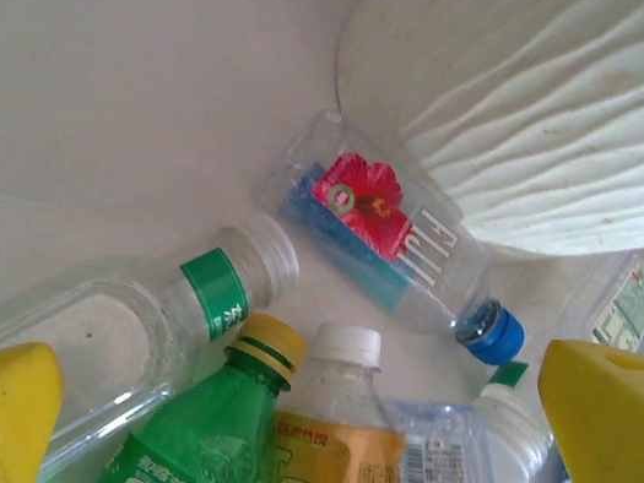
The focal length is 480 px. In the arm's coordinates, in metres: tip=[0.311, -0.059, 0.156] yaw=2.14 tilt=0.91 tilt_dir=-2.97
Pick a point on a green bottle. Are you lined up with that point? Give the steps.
Green bottle: pixel (212, 434)
Where the gripper would land if it went straight down: (183, 370)
Error right in the picture ≈ 0.012 m
Error up in the picture ≈ -0.021 m
Picture right, in the arm's axes = (cos(yaw), sin(yaw)) = (cos(2.14), sin(2.14)) = (-0.539, 0.842)
Picture up, in the arm's axes = (-sin(yaw), cos(yaw)) = (-0.842, -0.539)
Move = error right × picture right + error up × picture up = 0.012 × (-0.539, 0.842) + (-0.021) × (-0.842, -0.539) = (0.011, 0.021) m
Goal = tip + move = (0.311, -0.059) + (0.011, 0.021) = (0.322, -0.038) m
Distance to move = √(0.011² + 0.021²) = 0.024 m
Lined up (within 0.02 m)? 0.024 ≥ 0.02, so no
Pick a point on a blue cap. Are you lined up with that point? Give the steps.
Blue cap: pixel (499, 345)
Where the gripper would land if it went straight down: (183, 370)
Error right in the picture ≈ 0.167 m
Error up in the picture ≈ 0.012 m
Picture right, in the arm's axes = (cos(yaw), sin(yaw)) = (cos(2.14), sin(2.14)) = (-0.539, 0.842)
Picture up, in the arm's axes = (-sin(yaw), cos(yaw)) = (-0.842, -0.539)
Move = error right × picture right + error up × picture up = 0.167 × (-0.539, 0.842) + 0.012 × (-0.842, -0.539) = (-0.100, 0.134) m
Goal = tip + move = (0.311, -0.059) + (-0.100, 0.134) = (0.211, 0.075) m
Distance to move = √((-0.100)² + 0.134²) = 0.167 m
Lined up (within 0.02 m)? 0.167 ≥ 0.02, so no
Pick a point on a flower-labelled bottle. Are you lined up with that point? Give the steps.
Flower-labelled bottle: pixel (382, 224)
Where the gripper would land if it went straight down: (183, 370)
Error right in the picture ≈ 0.087 m
Error up in the picture ≈ 0.064 m
Picture right, in the arm's axes = (cos(yaw), sin(yaw)) = (cos(2.14), sin(2.14)) = (-0.539, 0.842)
Picture up, in the arm's axes = (-sin(yaw), cos(yaw)) = (-0.842, -0.539)
Move = error right × picture right + error up × picture up = 0.087 × (-0.539, 0.842) + 0.064 × (-0.842, -0.539) = (-0.101, 0.039) m
Goal = tip + move = (0.311, -0.059) + (-0.101, 0.039) = (0.210, -0.020) m
Distance to move = √((-0.101)² + 0.039²) = 0.108 m
Lined up (within 0.02 m)? 0.108 ≥ 0.02, so no
